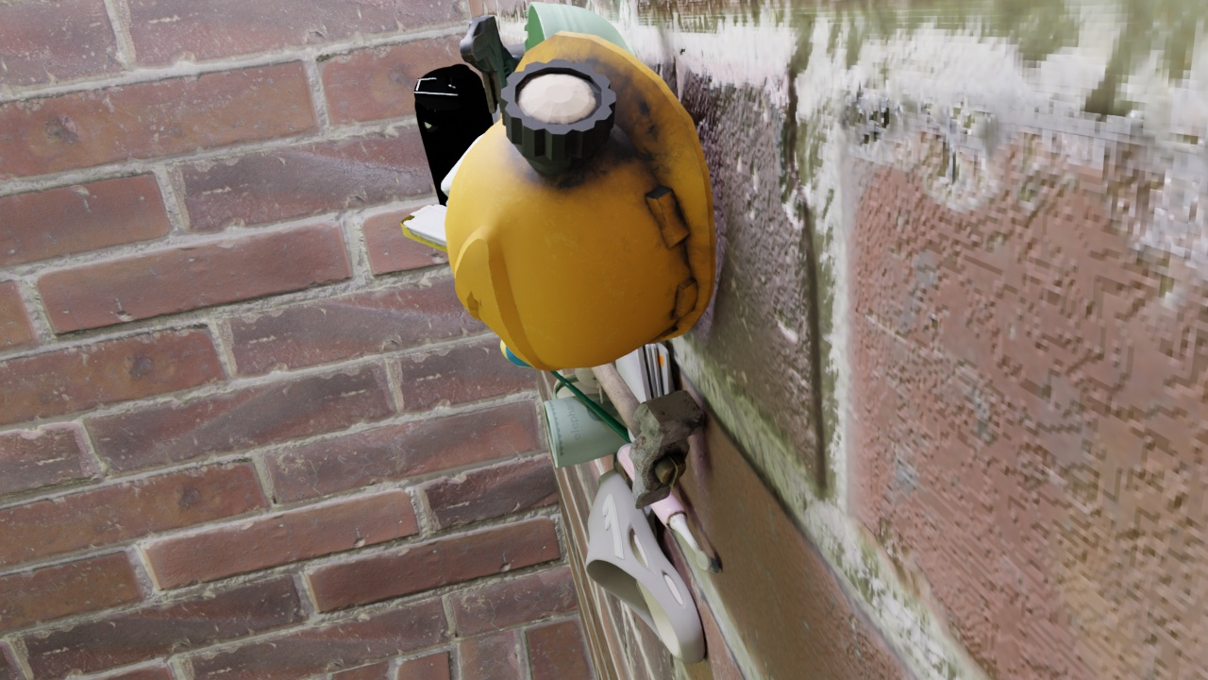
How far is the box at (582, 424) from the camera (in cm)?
123.0
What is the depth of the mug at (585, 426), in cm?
105.1
